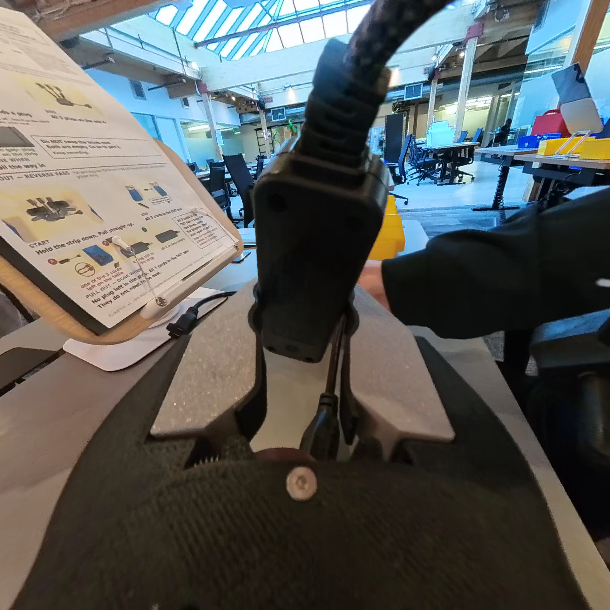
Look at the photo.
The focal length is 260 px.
Q: What's the range from the camera to pixel column 311, row 325? In cm, please.
A: 11.5 cm
Q: Work out how far the loose black plug at column 183, row 325 is from the camera's viewpoint. In cm, please.
A: 37.8 cm
Q: Which of these two is further from the camera: the wooden stand at column 184, row 170, the grey table at column 49, row 412?
A: The wooden stand
Q: Which of pixel column 499, row 191 or the dark sleeve at column 495, row 264 is the shorter distance from the camera?
A: The dark sleeve at column 495, row 264
